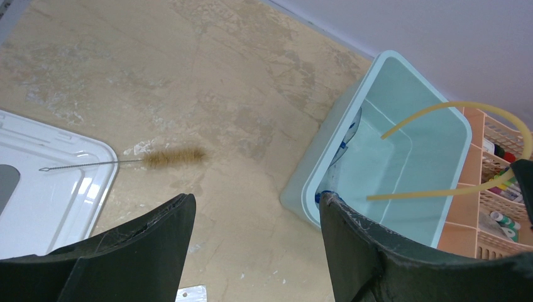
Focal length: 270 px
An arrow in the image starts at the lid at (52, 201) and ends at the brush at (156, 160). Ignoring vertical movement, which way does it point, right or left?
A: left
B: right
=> B
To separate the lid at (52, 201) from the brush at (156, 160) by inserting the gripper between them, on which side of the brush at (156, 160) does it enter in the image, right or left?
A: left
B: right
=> A
